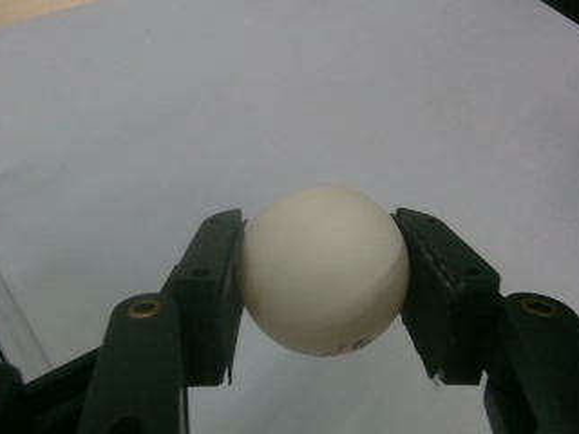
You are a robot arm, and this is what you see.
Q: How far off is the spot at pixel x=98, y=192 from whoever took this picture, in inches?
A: 8.9 inches, roughly.
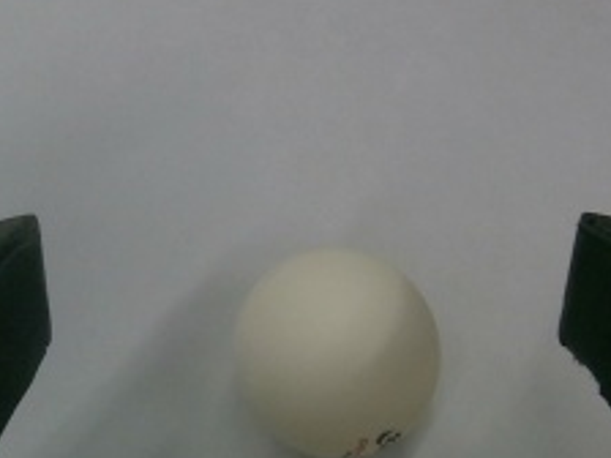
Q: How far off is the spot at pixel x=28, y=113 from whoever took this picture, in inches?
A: 6.6 inches, roughly.
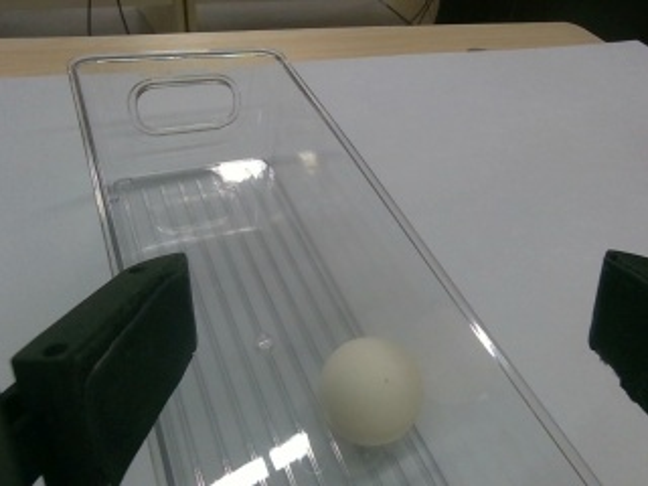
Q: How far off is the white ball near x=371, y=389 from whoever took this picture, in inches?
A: 6.3 inches, roughly.
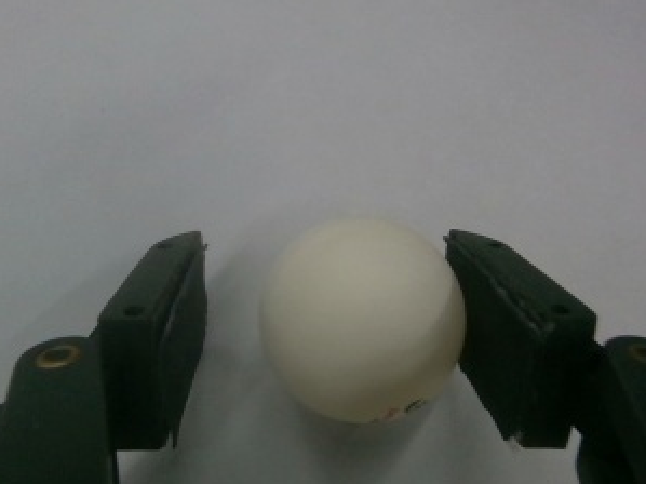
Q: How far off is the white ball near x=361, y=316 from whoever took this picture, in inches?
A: 2.7 inches, roughly.
